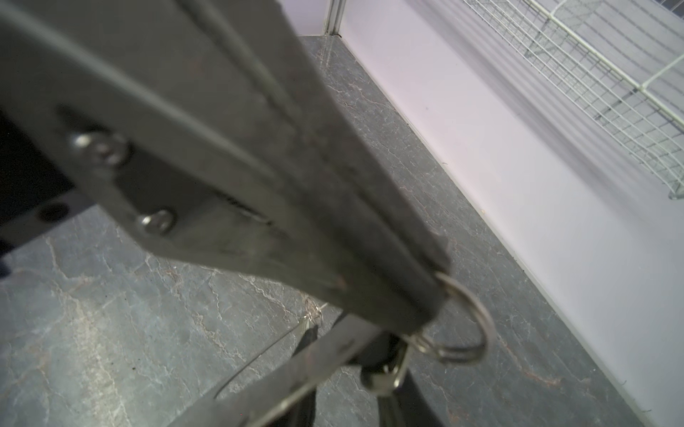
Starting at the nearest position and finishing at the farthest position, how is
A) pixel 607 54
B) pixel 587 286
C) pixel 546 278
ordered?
1. pixel 607 54
2. pixel 587 286
3. pixel 546 278

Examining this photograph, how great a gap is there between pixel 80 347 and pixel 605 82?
0.596m

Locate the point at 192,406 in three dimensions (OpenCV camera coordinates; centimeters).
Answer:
(-15.9, 19.5, 24.8)

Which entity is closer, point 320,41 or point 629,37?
point 629,37

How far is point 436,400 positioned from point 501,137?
1.471ft

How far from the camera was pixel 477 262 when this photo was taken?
0.460m

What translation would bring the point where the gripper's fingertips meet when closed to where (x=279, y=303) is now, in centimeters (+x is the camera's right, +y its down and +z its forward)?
(-8.8, 7.4, 22.9)

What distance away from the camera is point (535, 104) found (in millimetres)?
424

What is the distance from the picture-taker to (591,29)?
1.088 feet

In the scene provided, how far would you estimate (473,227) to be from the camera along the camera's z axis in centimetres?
50.1

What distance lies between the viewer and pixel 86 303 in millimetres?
266

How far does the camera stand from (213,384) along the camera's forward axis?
0.870 feet

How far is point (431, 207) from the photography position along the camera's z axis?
0.492 metres

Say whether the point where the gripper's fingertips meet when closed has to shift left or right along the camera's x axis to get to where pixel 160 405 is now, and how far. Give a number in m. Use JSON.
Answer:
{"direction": "left", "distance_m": 0.189}

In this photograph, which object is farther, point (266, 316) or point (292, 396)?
point (266, 316)

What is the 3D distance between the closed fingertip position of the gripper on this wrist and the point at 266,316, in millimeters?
255

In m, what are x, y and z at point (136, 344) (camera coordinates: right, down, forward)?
(-0.229, 0.143, 0.263)

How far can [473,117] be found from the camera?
51.0cm

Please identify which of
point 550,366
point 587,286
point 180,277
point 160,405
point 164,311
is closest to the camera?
point 160,405

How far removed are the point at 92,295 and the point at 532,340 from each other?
0.639m

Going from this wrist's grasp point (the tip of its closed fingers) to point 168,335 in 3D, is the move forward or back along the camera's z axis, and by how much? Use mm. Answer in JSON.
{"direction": "forward", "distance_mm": 179}

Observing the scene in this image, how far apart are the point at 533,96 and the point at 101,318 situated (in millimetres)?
688

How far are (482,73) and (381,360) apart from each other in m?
0.556

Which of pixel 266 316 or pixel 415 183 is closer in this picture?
pixel 266 316

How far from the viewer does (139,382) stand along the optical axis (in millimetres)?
249

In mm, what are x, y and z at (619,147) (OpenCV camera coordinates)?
(414, -81, 362)

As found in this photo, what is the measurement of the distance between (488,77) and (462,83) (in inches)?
2.01
